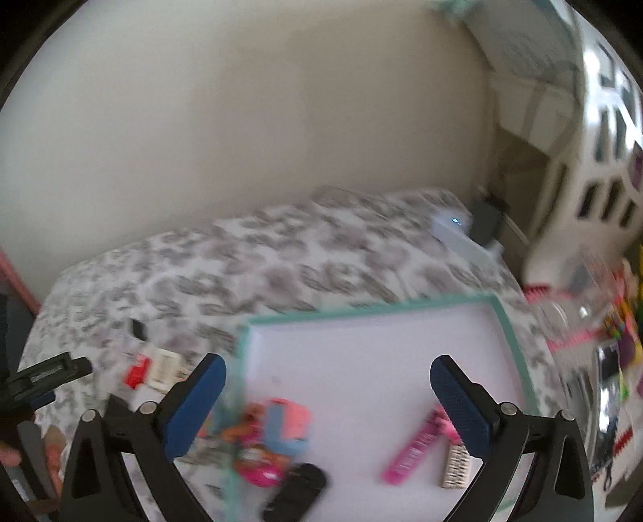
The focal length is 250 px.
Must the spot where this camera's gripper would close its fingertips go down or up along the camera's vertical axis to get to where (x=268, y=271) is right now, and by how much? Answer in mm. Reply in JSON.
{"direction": "up", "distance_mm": 53}

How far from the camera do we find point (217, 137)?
387 millimetres

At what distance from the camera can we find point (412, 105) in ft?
1.192

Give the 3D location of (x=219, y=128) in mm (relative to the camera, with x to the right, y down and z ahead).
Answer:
(-205, -297, 376)

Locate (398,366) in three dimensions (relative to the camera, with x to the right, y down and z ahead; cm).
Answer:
(7.6, 8.6, 24.0)

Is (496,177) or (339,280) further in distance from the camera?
(496,177)

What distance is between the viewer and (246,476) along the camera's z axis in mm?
153

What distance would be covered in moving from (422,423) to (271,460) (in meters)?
0.141

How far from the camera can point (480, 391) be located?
0.069m

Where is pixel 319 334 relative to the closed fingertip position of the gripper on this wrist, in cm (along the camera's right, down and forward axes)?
(-0.9, 2.2, 14.8)

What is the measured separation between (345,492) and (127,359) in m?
0.348

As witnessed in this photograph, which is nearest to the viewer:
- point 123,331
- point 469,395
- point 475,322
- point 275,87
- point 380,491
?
point 469,395

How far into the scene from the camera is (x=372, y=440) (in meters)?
0.192

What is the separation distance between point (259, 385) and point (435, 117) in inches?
21.42

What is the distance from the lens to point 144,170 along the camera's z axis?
0.404m

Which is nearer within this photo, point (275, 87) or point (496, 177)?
point (275, 87)

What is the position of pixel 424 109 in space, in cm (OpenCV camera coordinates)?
(19.3, -33.9, 36.8)

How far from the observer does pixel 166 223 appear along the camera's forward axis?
503 mm

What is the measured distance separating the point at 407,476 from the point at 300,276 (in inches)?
10.85

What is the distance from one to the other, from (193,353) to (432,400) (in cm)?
28.6

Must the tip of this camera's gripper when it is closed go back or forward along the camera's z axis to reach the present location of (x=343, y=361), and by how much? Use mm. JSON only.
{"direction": "forward", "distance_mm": 122}

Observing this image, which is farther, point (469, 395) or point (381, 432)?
point (381, 432)

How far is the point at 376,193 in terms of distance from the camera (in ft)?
1.630

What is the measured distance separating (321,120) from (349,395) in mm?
444

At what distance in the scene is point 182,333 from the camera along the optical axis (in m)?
0.294

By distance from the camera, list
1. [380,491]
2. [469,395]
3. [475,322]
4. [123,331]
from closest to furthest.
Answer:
[469,395]
[380,491]
[475,322]
[123,331]

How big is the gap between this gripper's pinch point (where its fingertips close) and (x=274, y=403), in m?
0.073
